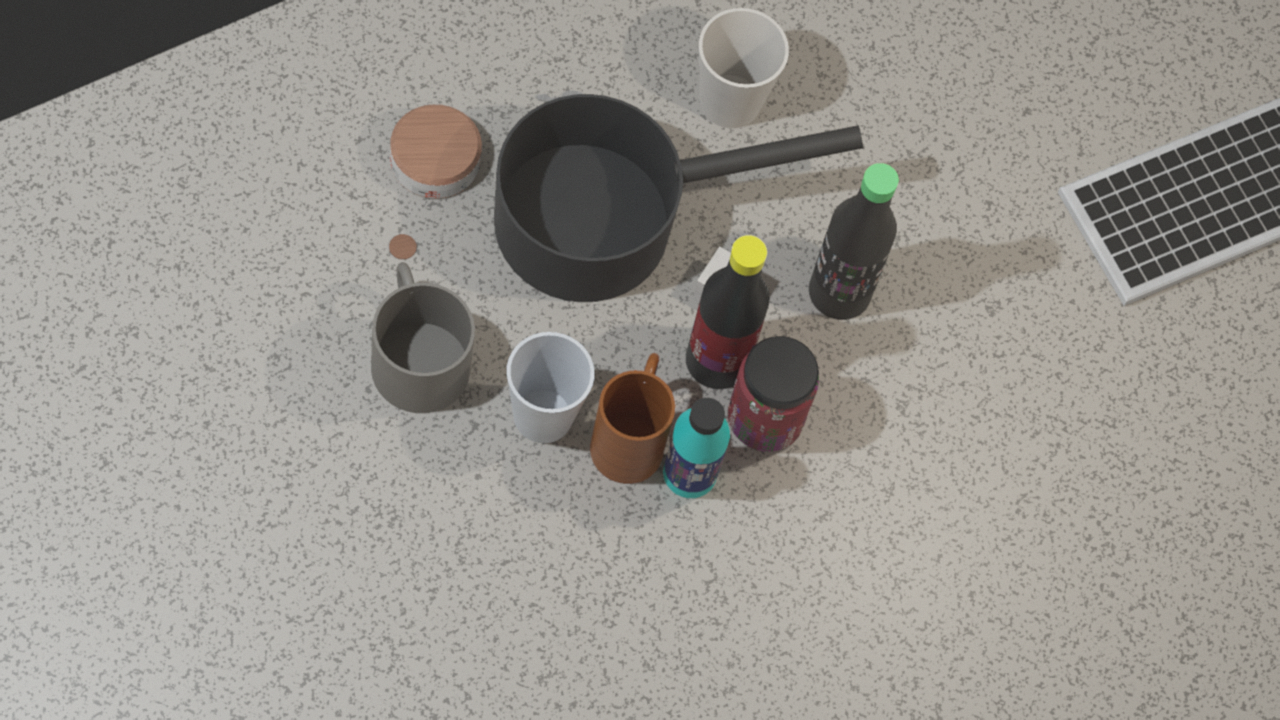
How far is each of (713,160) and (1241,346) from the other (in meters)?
0.533

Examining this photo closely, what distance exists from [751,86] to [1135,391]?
1.496 ft

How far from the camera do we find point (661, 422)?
108.70 inches

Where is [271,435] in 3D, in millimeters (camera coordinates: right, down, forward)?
(-331, 68, 2762)

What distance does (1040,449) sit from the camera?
2828 mm

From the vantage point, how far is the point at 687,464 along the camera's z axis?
8.877 ft

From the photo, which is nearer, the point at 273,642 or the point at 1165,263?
the point at 273,642

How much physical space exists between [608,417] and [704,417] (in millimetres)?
153

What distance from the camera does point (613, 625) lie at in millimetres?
2720

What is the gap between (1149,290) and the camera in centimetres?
288.9

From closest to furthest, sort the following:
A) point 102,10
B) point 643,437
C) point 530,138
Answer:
point 643,437, point 530,138, point 102,10

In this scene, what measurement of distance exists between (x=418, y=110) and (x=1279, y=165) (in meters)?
0.827

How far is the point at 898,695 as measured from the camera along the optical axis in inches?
107.06

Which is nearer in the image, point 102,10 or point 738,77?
point 738,77

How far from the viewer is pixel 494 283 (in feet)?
9.326

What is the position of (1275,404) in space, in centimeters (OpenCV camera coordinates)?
(59.3, 4.1, 286.9)

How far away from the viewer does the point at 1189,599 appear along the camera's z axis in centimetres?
278.2
